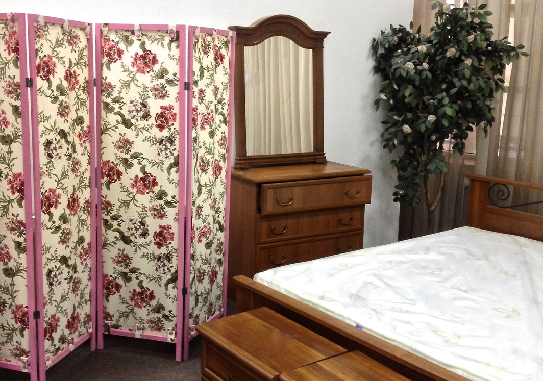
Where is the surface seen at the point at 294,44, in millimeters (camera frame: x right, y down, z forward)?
(136, -881, 3398)

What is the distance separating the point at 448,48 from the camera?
11.2 ft

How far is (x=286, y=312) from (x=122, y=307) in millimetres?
948

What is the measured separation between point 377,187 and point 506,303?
6.80 feet

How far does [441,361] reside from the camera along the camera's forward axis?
1584mm

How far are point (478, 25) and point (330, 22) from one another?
0.89 metres

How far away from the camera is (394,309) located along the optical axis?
1.92m

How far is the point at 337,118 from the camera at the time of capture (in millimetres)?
3773

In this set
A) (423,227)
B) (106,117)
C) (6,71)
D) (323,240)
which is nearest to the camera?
(6,71)

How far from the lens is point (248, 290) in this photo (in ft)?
7.12

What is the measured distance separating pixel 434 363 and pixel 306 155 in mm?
2084

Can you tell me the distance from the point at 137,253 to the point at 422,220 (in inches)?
96.9

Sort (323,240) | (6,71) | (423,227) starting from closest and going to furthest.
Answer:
1. (6,71)
2. (323,240)
3. (423,227)

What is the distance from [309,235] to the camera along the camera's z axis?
3.26 meters

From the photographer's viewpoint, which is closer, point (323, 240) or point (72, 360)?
point (72, 360)

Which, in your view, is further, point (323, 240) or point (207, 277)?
point (323, 240)

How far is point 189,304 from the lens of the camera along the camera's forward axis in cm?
261

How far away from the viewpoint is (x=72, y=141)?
237 cm

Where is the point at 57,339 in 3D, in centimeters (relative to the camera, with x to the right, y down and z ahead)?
(-90, 63, 236)

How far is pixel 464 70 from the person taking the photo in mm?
3322

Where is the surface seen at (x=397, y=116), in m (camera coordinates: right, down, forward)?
(0.82, -0.49, 3.73)

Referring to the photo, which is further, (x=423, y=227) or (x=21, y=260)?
(x=423, y=227)

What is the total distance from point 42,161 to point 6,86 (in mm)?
312
